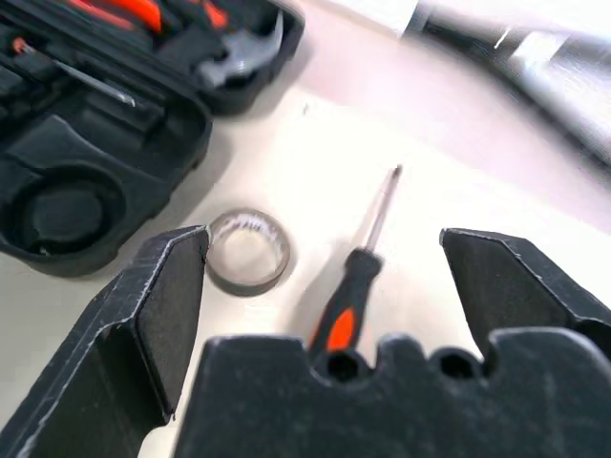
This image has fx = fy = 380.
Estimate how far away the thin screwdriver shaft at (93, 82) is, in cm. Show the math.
True size ≈ 5.9 cm
Edges: (53, 63), (135, 103)
Apparent size = √((135 - 53)² + (103 - 63)²) = 91 px
Depth = focal length · true size / apparent size = 380 · 5.9 / 91 = 24.6 cm
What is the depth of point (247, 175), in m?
0.239
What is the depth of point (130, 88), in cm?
23.6
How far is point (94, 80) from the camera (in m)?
0.234
